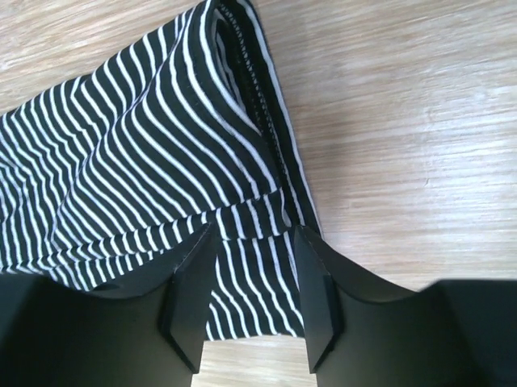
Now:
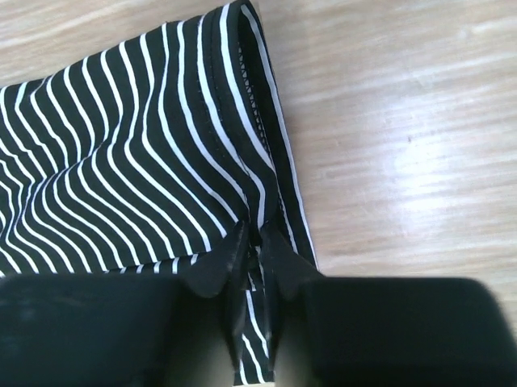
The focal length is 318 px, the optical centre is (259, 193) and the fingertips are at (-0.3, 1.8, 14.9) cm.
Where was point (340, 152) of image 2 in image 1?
[365, 187]
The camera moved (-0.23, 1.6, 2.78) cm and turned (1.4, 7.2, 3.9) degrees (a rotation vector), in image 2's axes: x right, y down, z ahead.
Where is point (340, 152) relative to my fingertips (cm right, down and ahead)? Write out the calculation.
In image 1: (365, 187)
Lens distortion: small
Without the rotation = (365, 187) rotated by (-1.4, -7.2, -3.9) degrees = (322, 189)
Disparity in y = 189 - 152 = 37 px
Pixels from centre = 189 - 193 = -4 px
Depth = (focal length * move down - pixels from centre * move ahead) / disparity = (318 * 1.6 - (-4) * 2.78) / 37 = (508.8 - (-11.12)) / 37 = 519.92 / 37 = 14.1 cm
Right of the camera = (x - centre x) * depth / focal length = (340 - 259) * 14.1 / 318 = 3.6 cm
Down from the camera = (y - centre y) * depth / focal length = (152 - 193) * 14.1 / 318 = -1.8 cm
From the fingertips = (right, down, depth) - fingertips = (3.6, -1.8, 14.1) - (-0.3, 1.8, 14.9) = (3.9, -3.6, -0.8) cm
Between the fingers? no
